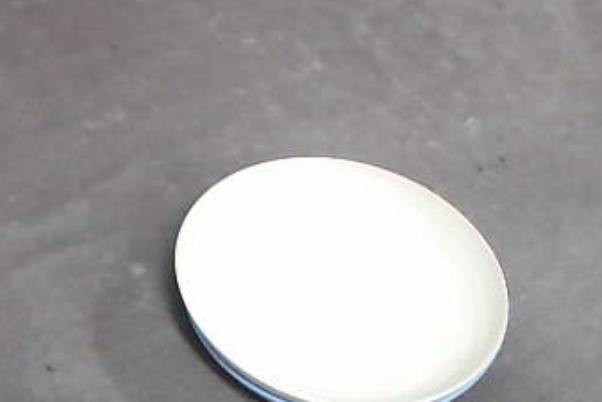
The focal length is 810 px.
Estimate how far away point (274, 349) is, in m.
0.469
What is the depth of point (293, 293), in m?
0.497
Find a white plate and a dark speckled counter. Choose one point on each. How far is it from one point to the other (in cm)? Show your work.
White plate: pixel (338, 284), depth ≈ 50.8 cm
Dark speckled counter: pixel (8, 156), depth ≈ 53.6 cm
Gap in the image plane ≈ 23.5 cm
Depth gap = 53.6 − 50.8 = 2.8 cm
Total distance = √(gap in the image plane² + depth gap²) = √(23.5² + 2.8²) = 23.7 cm
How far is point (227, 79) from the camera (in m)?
0.625
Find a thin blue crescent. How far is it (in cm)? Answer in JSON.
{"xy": [263, 393], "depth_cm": 45.4}
